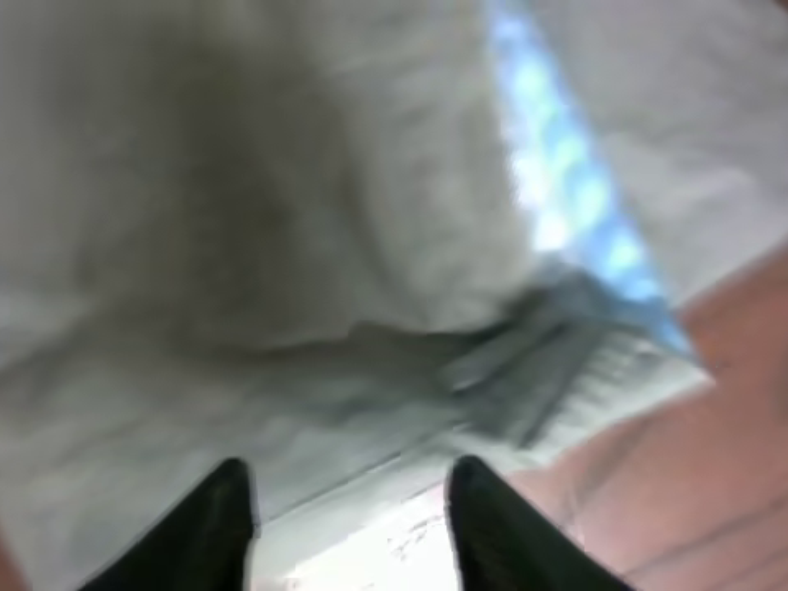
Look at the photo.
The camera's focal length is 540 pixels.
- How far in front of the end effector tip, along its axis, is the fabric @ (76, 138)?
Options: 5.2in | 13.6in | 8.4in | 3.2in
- 5.2in
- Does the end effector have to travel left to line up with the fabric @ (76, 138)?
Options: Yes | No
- Yes
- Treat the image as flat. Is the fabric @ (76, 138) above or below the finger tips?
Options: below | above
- above
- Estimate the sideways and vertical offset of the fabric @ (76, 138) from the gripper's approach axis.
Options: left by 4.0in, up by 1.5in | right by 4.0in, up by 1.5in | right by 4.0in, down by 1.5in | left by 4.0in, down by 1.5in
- left by 4.0in, up by 1.5in
